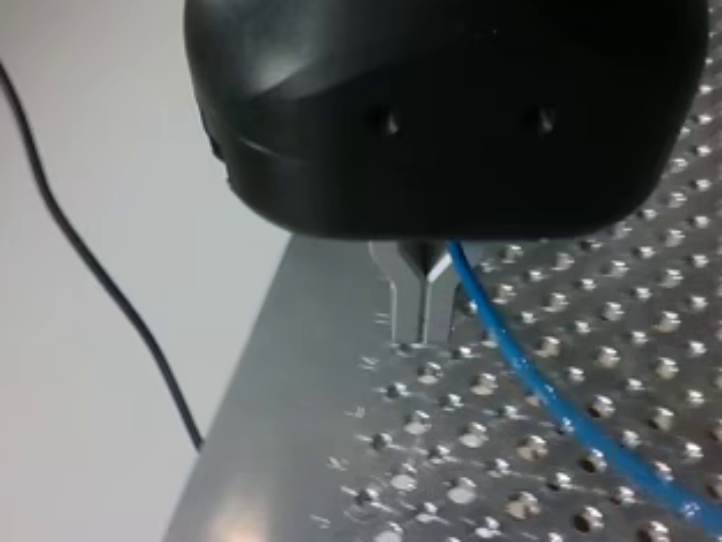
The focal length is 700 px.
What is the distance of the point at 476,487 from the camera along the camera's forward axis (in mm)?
232

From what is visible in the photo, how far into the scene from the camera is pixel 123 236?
2.458 feet

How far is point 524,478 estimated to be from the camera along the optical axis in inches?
9.13

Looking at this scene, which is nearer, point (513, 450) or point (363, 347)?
point (513, 450)

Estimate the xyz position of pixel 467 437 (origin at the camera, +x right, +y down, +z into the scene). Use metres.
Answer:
(0.037, 0.058, 0.243)

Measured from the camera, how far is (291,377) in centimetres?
26.1

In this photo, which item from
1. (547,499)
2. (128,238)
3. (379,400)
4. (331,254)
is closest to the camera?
(547,499)

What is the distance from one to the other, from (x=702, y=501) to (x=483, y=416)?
0.074 m

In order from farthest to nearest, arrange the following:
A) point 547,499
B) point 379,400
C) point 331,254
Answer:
point 331,254 → point 379,400 → point 547,499

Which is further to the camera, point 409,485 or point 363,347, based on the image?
point 363,347

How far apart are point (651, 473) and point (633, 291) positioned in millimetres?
72

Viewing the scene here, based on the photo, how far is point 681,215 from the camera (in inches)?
11.26

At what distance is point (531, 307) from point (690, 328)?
5.8 centimetres

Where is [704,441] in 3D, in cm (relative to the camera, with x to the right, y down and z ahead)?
(11.5, 5.7, 23.3)

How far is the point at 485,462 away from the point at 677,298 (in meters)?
0.099

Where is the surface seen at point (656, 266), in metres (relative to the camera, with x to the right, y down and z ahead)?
(0.116, -0.002, 0.274)

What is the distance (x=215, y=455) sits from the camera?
9.68 inches

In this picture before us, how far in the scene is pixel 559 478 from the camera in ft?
0.759

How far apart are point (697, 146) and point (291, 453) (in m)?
0.217

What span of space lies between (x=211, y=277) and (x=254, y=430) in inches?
19.16

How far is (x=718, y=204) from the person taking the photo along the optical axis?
288mm

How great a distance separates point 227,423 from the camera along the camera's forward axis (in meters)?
0.252
